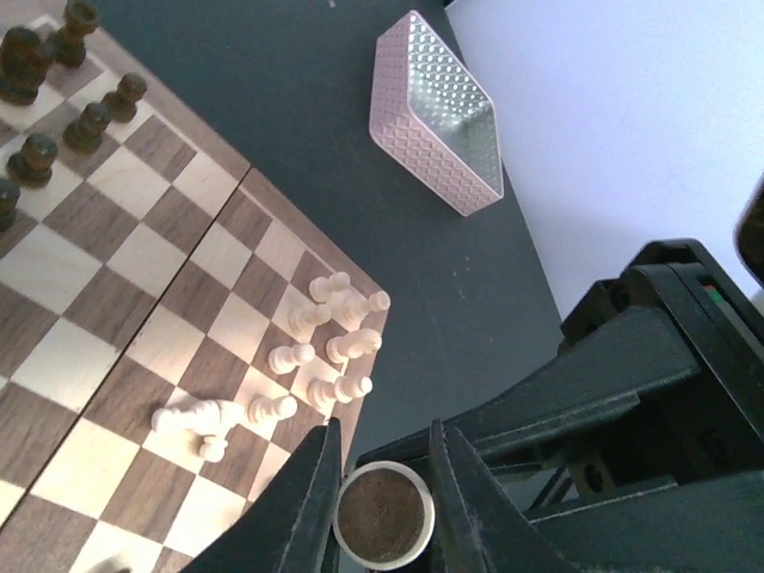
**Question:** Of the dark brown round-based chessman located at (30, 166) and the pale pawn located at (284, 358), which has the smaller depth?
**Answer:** the dark brown round-based chessman

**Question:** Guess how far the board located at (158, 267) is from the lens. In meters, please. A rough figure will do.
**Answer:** 0.23 meters

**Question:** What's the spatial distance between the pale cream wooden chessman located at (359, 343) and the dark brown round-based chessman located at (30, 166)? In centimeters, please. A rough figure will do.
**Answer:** 18 centimeters

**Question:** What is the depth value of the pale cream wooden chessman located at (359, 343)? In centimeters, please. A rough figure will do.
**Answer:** 28 centimeters

